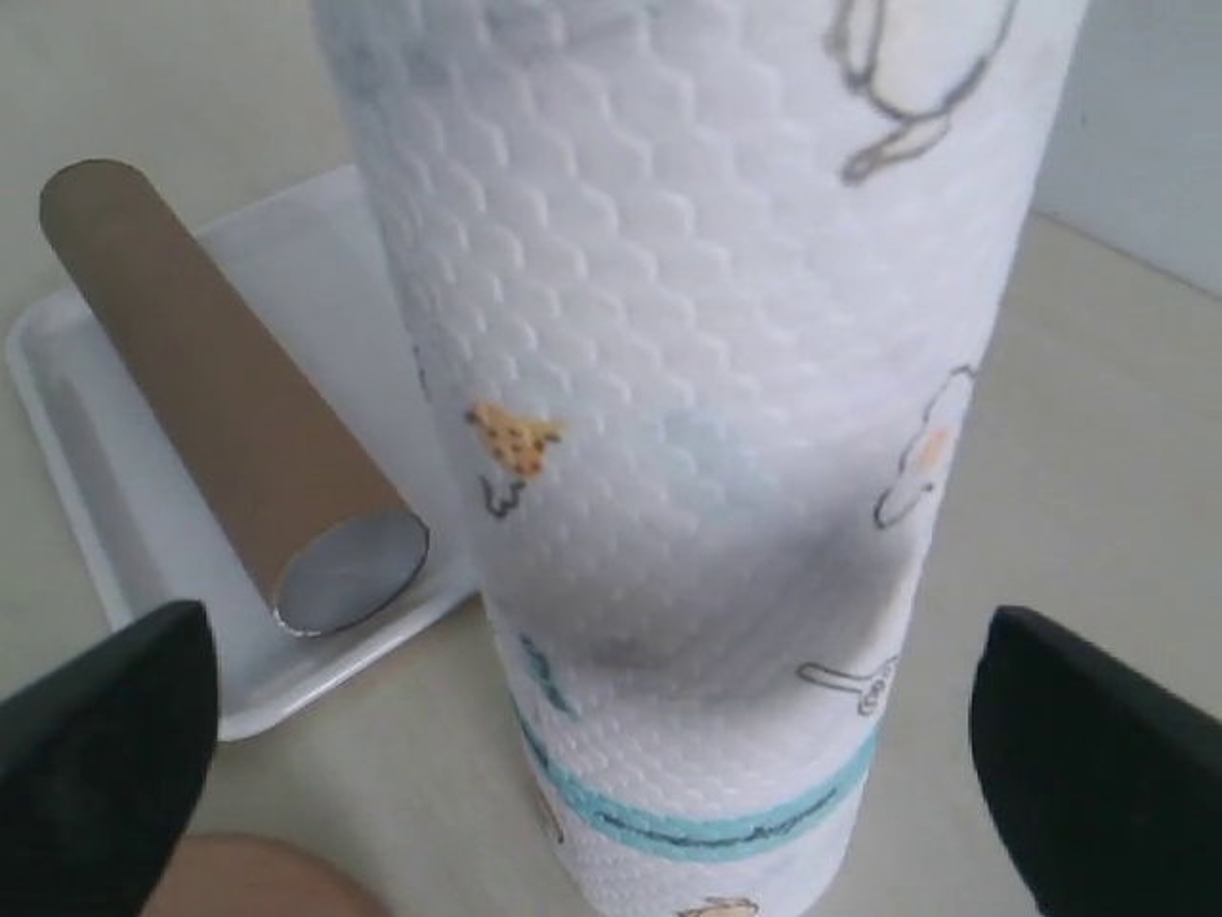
the white tray/the paper towel roll at (701, 237) farther from lens:
The white tray
object width the cardboard tube at (325, 533):
5 centimetres
the cardboard tube at (325, 533) distance from lens:
27 centimetres
the paper towel roll at (701, 237) to the cardboard tube at (325, 533) dist:
21 centimetres
